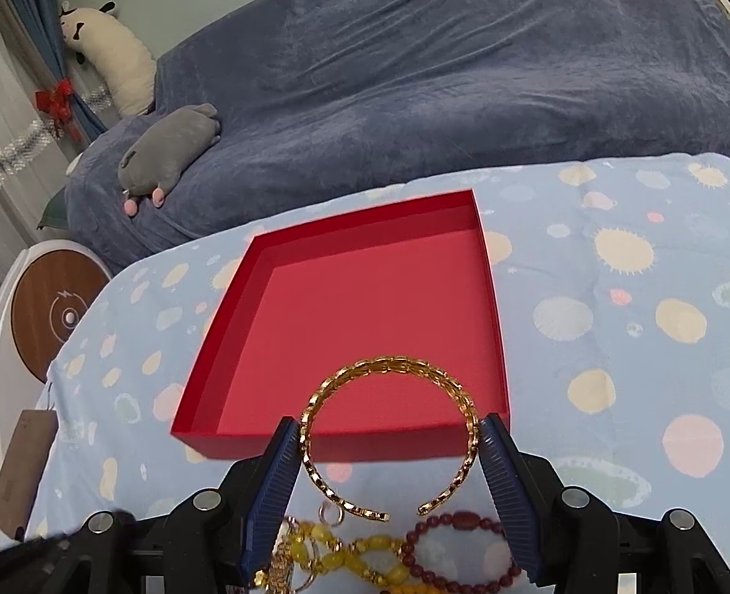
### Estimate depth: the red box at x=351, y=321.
about 13.4 inches

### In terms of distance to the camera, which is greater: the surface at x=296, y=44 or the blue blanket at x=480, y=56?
the surface at x=296, y=44

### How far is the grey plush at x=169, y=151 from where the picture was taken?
about 42.1 inches

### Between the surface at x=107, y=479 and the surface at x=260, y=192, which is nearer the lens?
the surface at x=107, y=479

